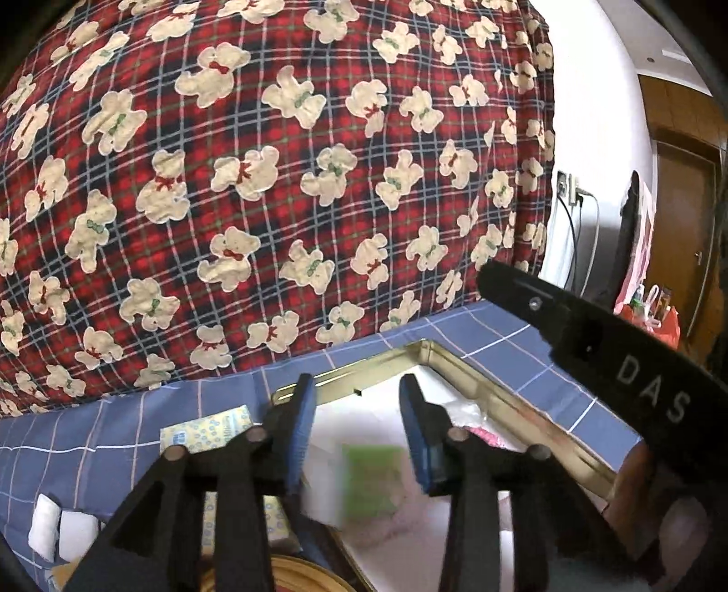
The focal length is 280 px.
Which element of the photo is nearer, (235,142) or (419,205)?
(235,142)

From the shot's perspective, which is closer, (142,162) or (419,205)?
(142,162)

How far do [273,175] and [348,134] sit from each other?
0.10m

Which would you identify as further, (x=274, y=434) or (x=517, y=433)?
(x=517, y=433)

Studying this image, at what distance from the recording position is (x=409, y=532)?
0.516ft

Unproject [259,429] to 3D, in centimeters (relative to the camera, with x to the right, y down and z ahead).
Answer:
(-3.1, 3.8, 8.0)

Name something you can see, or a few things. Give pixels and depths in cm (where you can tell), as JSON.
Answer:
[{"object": "yellow patterned pack", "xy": [205, 431], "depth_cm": 19.2}, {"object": "round tin lid", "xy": [291, 574]}, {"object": "gold-rimmed tin box", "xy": [473, 380], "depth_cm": 27.1}, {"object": "red plaid bear-print blanket", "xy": [273, 182], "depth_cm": 26.4}]

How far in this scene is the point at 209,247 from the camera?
26.0 centimetres

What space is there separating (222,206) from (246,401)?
0.22 m

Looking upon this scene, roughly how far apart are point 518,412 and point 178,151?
1.369 feet

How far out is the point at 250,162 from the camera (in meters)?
0.24

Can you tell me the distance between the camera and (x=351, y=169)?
302 millimetres

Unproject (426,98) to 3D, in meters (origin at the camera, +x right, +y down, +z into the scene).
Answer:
(0.099, -0.299, 0.298)

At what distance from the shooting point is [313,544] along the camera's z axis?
0.507ft

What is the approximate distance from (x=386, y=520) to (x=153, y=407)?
0.980 ft

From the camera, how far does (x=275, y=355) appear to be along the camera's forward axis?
1.223ft

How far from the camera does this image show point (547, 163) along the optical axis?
402mm

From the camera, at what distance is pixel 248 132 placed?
0.734 ft
